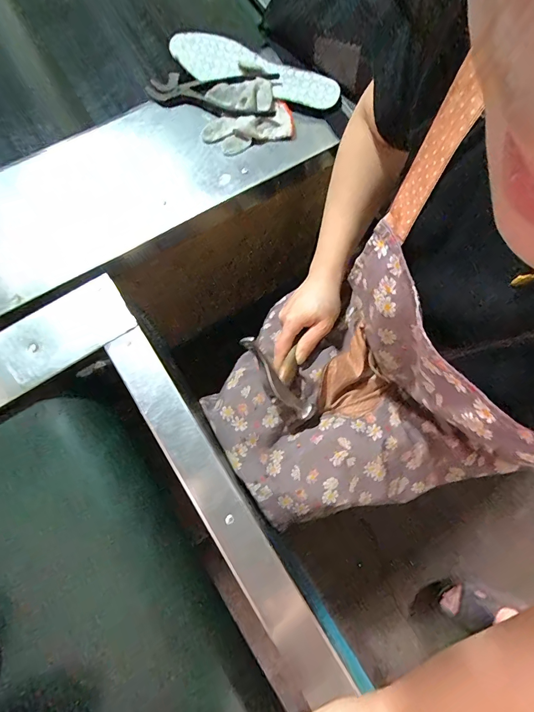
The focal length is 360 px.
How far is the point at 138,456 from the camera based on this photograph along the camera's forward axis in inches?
17.79

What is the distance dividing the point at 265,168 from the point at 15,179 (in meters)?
0.372

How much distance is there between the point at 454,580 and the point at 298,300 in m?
1.006

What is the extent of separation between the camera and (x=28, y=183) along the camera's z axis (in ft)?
1.836

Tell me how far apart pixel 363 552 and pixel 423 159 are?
1.122m

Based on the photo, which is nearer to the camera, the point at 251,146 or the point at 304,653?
the point at 304,653

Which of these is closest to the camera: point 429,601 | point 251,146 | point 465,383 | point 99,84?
point 465,383

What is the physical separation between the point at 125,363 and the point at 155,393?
52 mm

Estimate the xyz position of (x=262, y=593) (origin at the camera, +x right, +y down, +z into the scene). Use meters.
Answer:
(-0.005, 0.297, 0.446)

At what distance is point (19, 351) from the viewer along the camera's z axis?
41.3cm

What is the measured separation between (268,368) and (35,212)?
1.683ft

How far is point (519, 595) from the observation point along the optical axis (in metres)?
0.937

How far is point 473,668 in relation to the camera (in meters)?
0.222

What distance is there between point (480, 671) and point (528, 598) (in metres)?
0.994

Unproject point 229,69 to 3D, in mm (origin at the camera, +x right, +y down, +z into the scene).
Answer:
(-56, -435, 541)

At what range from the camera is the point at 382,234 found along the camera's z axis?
305 mm

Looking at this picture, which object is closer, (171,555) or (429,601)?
(171,555)

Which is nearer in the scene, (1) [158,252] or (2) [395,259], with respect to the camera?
(2) [395,259]

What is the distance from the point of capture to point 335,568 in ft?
3.466

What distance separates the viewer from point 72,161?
0.570 m

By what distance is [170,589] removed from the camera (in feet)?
1.366

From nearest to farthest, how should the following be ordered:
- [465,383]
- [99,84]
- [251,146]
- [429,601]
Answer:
[465,383], [251,146], [99,84], [429,601]

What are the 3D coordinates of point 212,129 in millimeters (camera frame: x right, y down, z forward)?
(-80, -331, 521)
